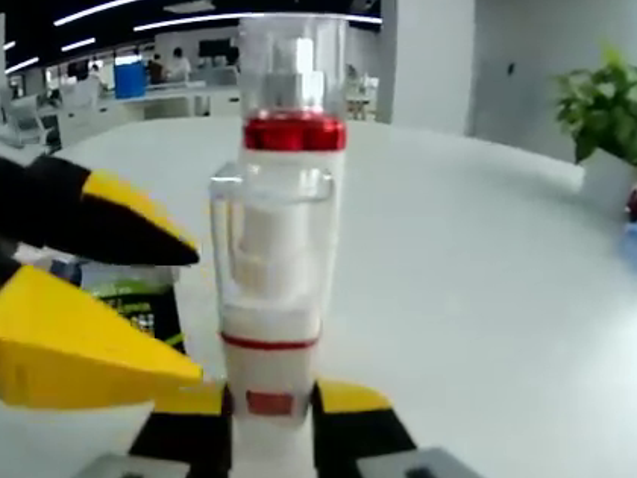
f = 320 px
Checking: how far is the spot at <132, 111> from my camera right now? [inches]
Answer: 87.7 in
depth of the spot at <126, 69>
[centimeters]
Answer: 213.2 cm
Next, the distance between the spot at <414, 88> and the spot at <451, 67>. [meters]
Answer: 0.391 m
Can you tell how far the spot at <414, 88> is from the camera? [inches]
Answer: 90.1 in
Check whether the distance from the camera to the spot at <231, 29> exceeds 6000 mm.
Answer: no
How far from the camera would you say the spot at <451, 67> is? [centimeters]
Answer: 217.7 cm
